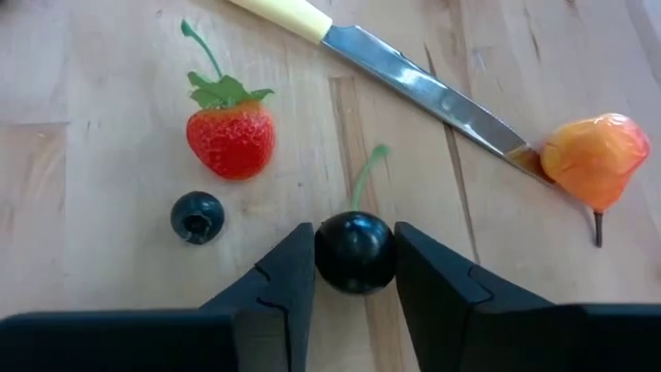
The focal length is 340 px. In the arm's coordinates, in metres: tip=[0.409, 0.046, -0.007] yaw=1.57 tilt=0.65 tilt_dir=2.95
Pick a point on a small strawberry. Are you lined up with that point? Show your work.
Small strawberry: at (230, 130)
Where the gripper would land, going straight down: (359, 241)
Error right in the image ≈ -0.041 m
Error up in the image ≈ 0.029 m
Image right, in the arm's axes = (cos(yaw), sin(yaw)) = (cos(1.57), sin(1.57)) = (0.001, 1.000)
Image up, in the arm's axes = (-sin(yaw), cos(yaw)) = (-1.000, 0.001)
Move = error right × image right + error up × image up = -0.041 × (0.001, 1.000) + 0.029 × (-1.000, 0.001) = (-0.029, -0.041) m
New position = tip + move = (0.409, 0.046) + (-0.029, -0.041) = (0.380, 0.005) m
Distance to move = √((-0.029)² + (-0.041)²) = 0.050 m
Lined up (within 0.02 m)? 0.050 ≥ 0.02, so no
